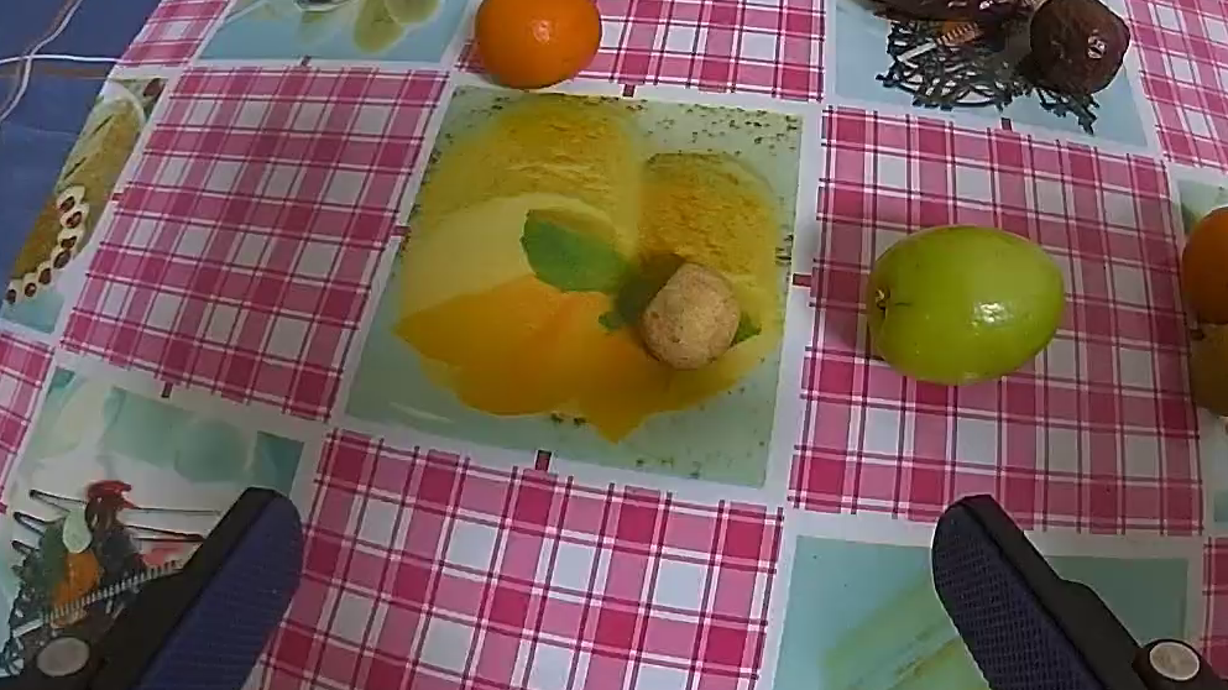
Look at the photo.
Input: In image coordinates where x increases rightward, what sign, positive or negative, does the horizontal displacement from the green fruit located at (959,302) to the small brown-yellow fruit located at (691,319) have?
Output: negative
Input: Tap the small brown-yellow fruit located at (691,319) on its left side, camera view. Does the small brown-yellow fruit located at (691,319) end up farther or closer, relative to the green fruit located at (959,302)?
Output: closer
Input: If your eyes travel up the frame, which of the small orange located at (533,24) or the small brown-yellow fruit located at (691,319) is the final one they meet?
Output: the small orange
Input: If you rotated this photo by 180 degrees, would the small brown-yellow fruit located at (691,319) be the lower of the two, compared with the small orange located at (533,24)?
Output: no
